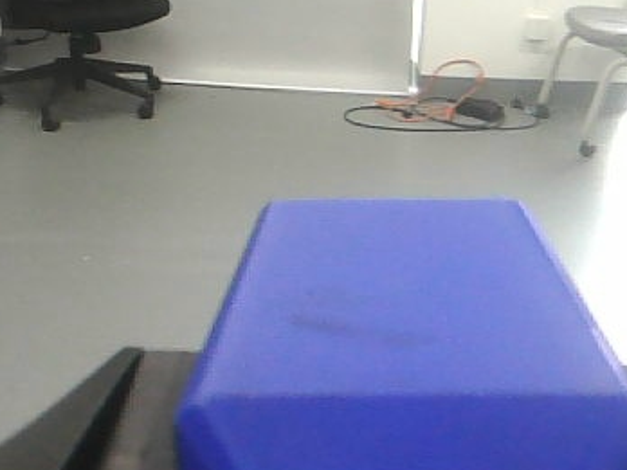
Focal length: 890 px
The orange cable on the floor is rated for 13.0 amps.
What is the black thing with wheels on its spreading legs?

An office chair.

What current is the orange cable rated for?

The orange cable is rated for 13.0 amps.

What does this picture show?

A blue block-shaped object is close to the camera above a grey floor, with chairs and coiled cables in the background.

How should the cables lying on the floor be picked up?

Gather the loops gently, without yanking.

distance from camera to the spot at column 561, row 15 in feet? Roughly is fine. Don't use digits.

Eleven feet.

